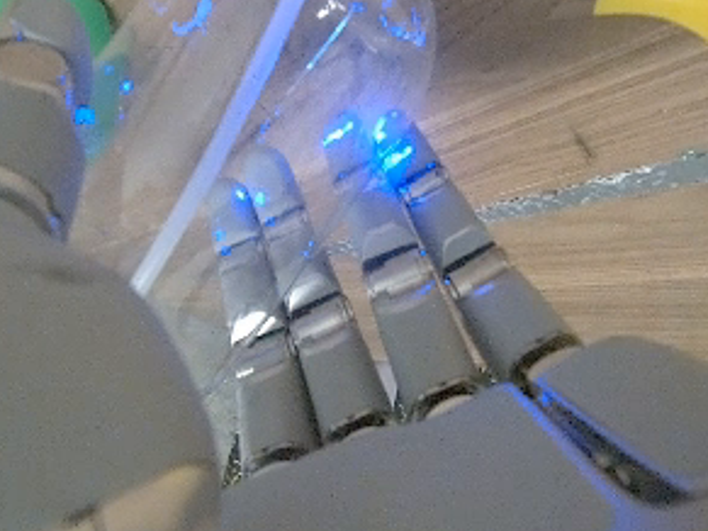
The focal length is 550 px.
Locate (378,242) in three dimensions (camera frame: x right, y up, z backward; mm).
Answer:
(6, 5, -128)

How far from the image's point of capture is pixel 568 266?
35.6 cm

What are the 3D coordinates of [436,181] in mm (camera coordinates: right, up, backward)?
(21, 19, -137)

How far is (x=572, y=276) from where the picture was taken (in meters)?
0.366

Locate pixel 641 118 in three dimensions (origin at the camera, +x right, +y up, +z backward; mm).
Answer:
(119, 55, -231)

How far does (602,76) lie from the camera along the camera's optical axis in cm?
22.0

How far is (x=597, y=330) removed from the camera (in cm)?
42.5

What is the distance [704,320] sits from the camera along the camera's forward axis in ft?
1.184

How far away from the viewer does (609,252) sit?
0.325 m

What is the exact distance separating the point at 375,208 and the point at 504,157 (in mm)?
167

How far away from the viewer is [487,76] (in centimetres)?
23.8

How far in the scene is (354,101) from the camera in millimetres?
143

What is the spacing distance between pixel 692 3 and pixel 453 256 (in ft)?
0.377

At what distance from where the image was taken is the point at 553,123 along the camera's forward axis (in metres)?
0.249
